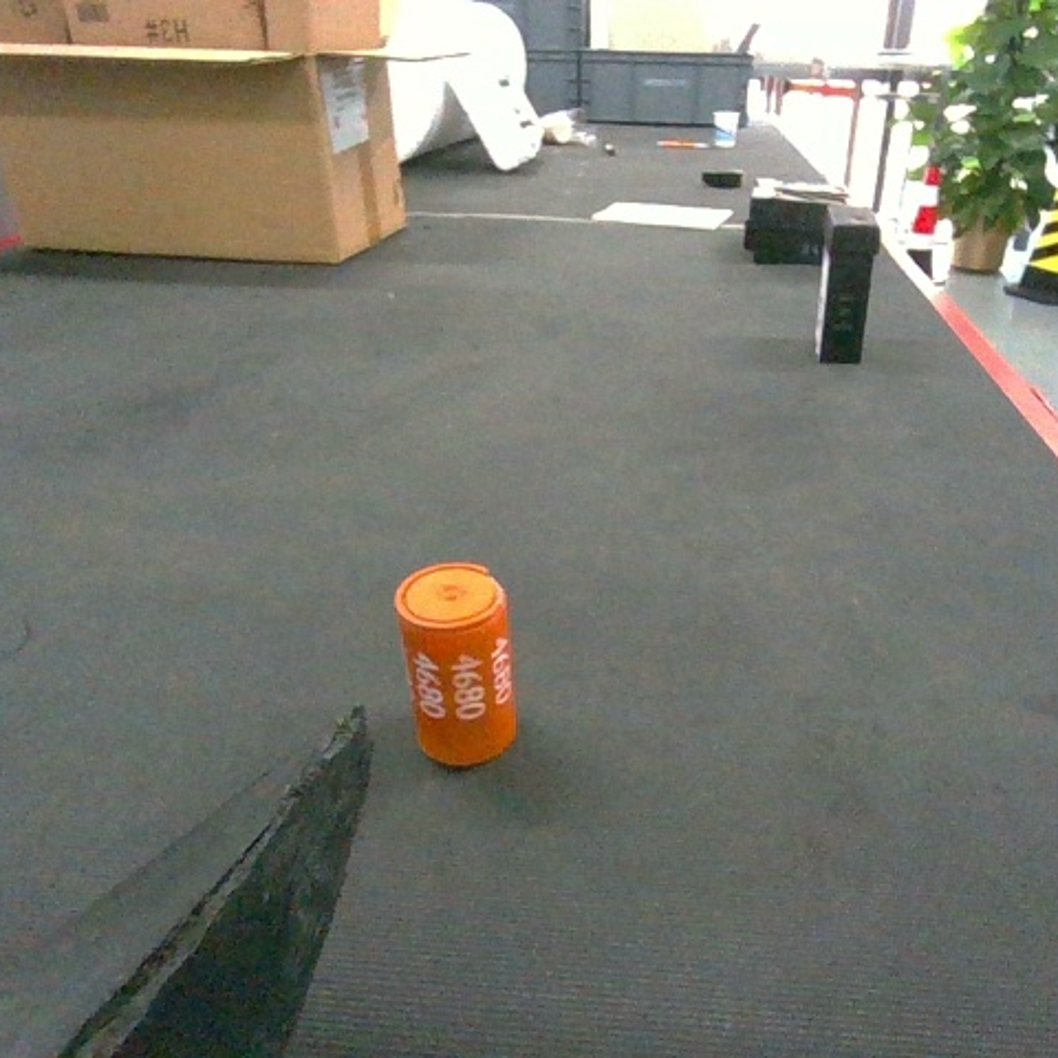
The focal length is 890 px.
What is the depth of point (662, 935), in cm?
32.6
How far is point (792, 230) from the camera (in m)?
1.183
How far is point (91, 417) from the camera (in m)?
0.733
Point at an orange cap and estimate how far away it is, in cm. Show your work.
Pixel: (455, 664)
Edge pixels: (444, 562), (479, 764)
Span in pixels = √((479 − 444)² + (764 − 562)²) = 205 px
Real span ≈ 9.1 cm
Distance = focal length × real span ÷ span in pixels = 890 × 9.1 ÷ 205 = 39.5 cm
